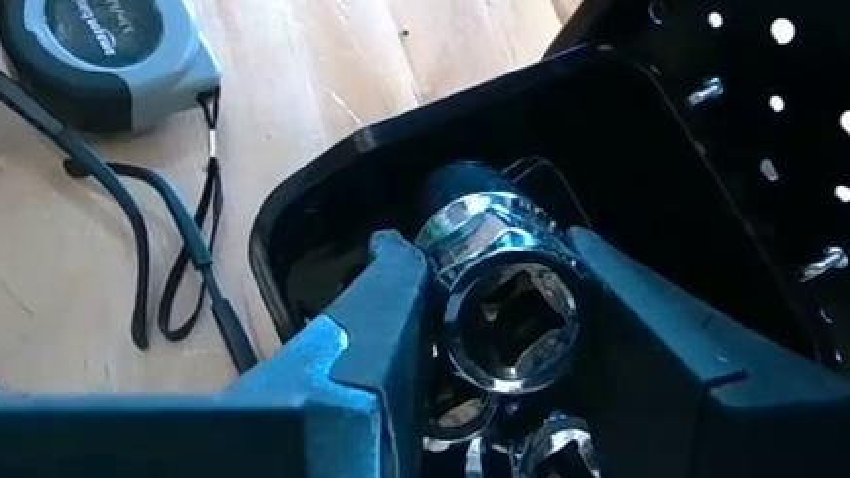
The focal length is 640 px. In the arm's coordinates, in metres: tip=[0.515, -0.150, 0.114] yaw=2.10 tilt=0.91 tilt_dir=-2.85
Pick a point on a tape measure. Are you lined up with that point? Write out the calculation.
Tape measure: at (106, 20)
Where the gripper would land if lowered straight down: (503, 258)
Gap right in the picture ≈ -0.099 m
Gap up in the picture ≈ 0.098 m
Picture right, in the arm's axes = (cos(yaw), sin(yaw)) = (cos(2.10), sin(2.10)) = (-0.505, 0.863)
Picture up, in the arm's axes = (-sin(yaw), cos(yaw)) = (-0.863, -0.505)
Move = gap right × picture right + gap up × picture up = -0.099 × (-0.505, 0.863) + 0.098 × (-0.863, -0.505) = (-0.035, -0.135) m
Target = tip + move = (0.515, -0.150) + (-0.035, -0.135) = (0.480, -0.285) m
Distance to move = √((-0.035)² + (-0.135)²) = 0.139 m
Lined up (within 0.02 m)? 0.139 ≥ 0.02, so no
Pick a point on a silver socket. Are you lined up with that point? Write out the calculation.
Silver socket: at (492, 308)
Where the gripper would land if lowered straight down: (503, 258)
Gap right in the picture ≈ -0.007 m
Gap up in the picture ≈ -0.012 m
Picture right, in the arm's axes = (cos(yaw), sin(yaw)) = (cos(2.10), sin(2.10)) = (-0.505, 0.863)
Picture up, in the arm's axes = (-sin(yaw), cos(yaw)) = (-0.863, -0.505)
Move = gap right × picture right + gap up × picture up = -0.007 × (-0.505, 0.863) + (-0.012) × (-0.863, -0.505) = (0.014, 0.000) m
Target = tip + move = (0.515, -0.150) + (0.014, 0.000) = (0.529, -0.150) m
Distance to move = √(0.014² + 0.000²) = 0.014 m
Lined up (within 0.02 m)? 0.014 < 0.02, so yes
